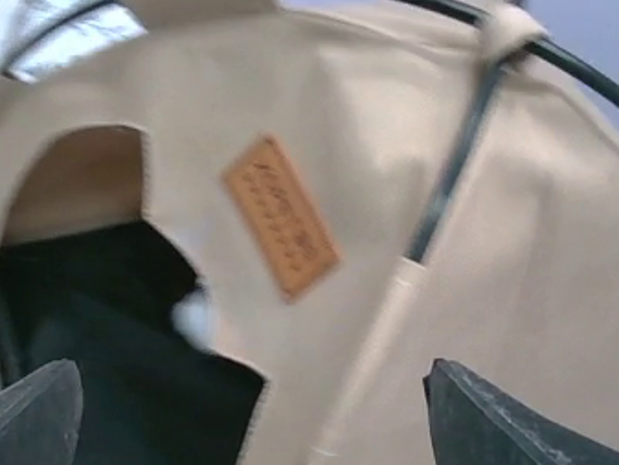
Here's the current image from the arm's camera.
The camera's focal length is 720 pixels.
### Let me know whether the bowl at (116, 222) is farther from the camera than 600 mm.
This photo doesn't show any bowl.

### Can you see the tent?
Yes.

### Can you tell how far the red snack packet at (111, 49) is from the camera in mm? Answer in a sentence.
No red snack packet in view, so I can't say.

